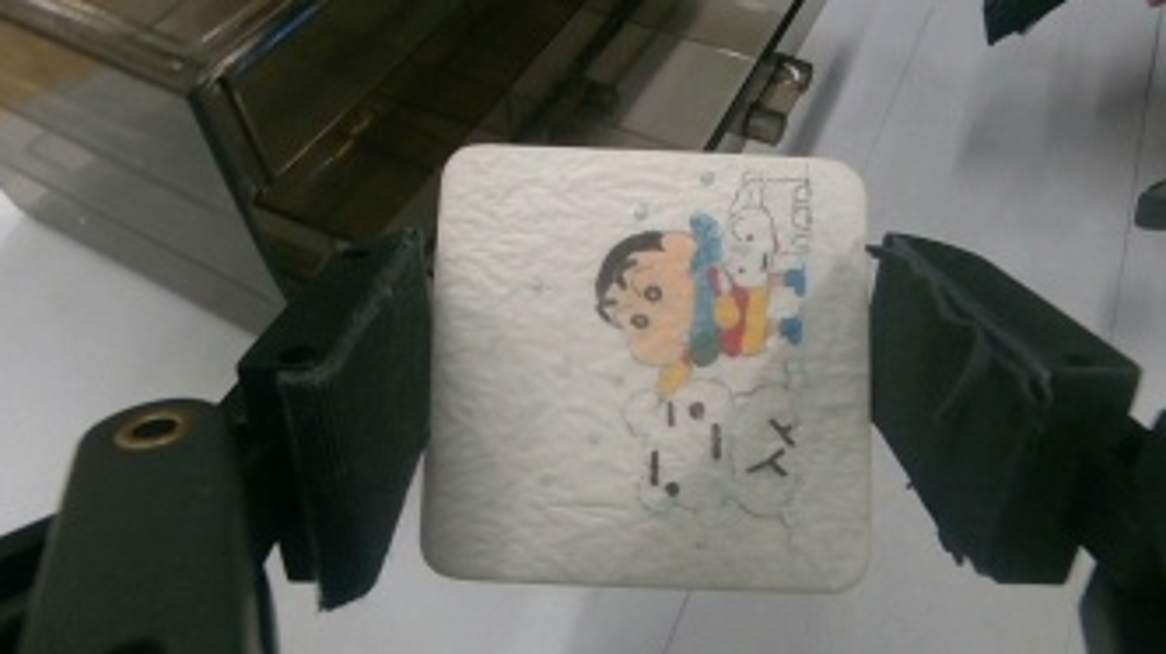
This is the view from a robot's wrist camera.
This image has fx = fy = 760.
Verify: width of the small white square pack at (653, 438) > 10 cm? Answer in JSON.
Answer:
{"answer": false}
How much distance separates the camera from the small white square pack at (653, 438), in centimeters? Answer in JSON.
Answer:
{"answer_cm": 9.3}
